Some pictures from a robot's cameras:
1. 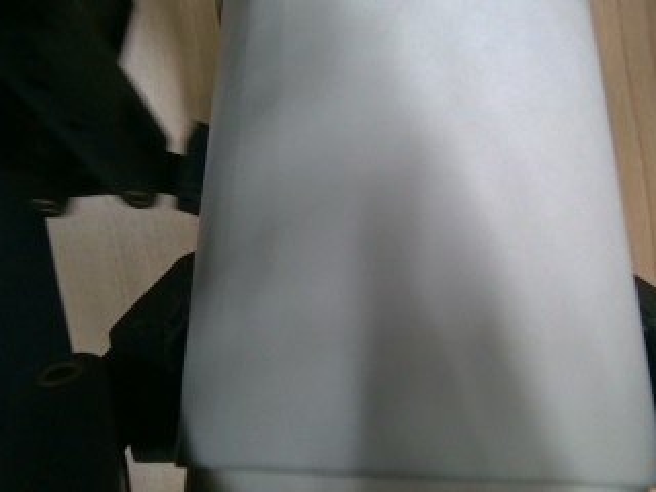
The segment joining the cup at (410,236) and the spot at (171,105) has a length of 14 centimeters.
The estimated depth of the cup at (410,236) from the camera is 6 centimeters.
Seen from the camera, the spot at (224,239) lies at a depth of 6 centimeters.
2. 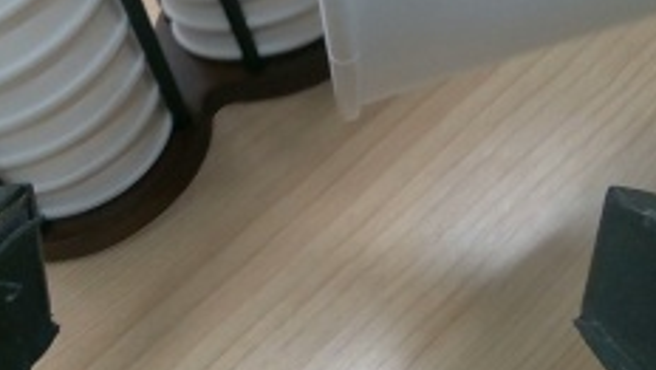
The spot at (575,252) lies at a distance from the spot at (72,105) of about 16 centimeters.
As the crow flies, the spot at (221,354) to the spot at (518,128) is 12 centimeters.
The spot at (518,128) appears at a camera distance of 22 centimeters.
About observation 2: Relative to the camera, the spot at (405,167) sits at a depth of 21 centimeters.
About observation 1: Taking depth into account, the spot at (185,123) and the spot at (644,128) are 17 centimeters apart.
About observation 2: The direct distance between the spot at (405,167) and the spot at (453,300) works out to 5 centimeters.
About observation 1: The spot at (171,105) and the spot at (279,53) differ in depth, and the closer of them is the spot at (279,53).
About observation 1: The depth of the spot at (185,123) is 17 centimeters.
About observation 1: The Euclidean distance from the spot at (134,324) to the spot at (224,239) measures 2 centimeters.
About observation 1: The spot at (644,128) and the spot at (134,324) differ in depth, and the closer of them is the spot at (134,324).
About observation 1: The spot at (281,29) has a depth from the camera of 7 centimeters.
